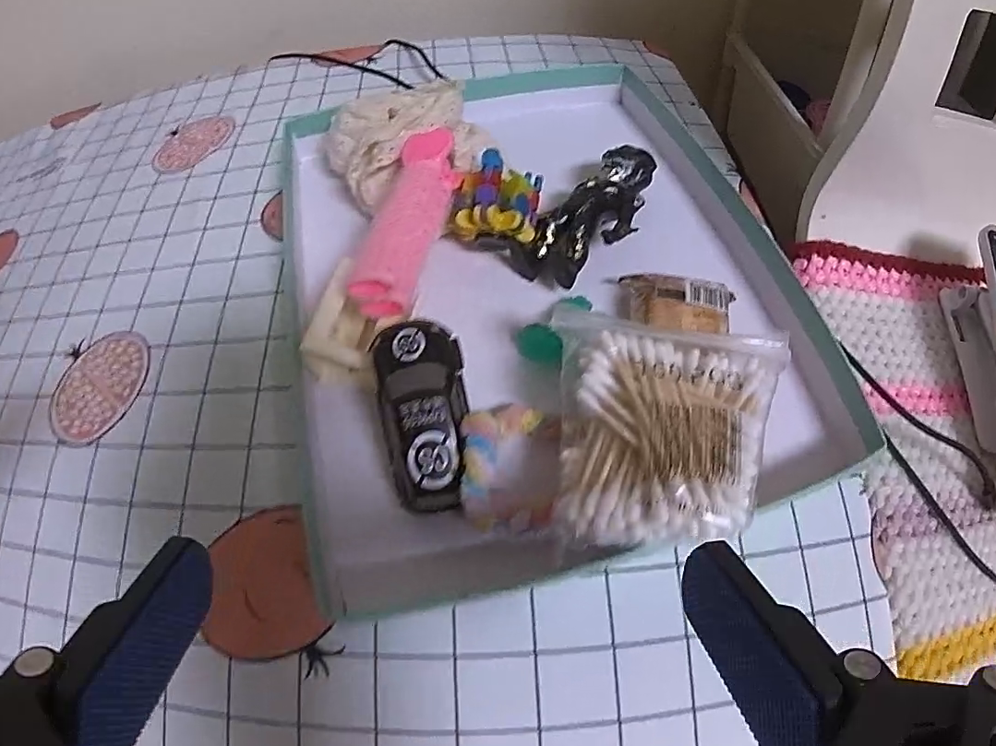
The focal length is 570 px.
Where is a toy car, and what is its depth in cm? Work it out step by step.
Position in the image: (414, 356)
Endpoints: (411, 320), (438, 510)
Apparent size = sqrt((438 - 411)^2 + (510 - 320)^2) = 192 px
True size: about 6.9 cm
Depth = focal length * true size / apparent size = 570 * 6.9 / 192 = 20.5 cm
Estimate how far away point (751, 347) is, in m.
0.18
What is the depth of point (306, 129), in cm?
32.4
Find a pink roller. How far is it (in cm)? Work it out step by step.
Position in the image: (409, 223)
Endpoints: (377, 210), (438, 235)
Apparent size = sqrt((438 - 377)^2 + (235 - 210)^2) = 66 px
True size: about 2.8 cm
Depth = focal length * true size / apparent size = 570 * 2.8 / 66 = 24.2 cm
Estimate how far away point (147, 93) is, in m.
0.43
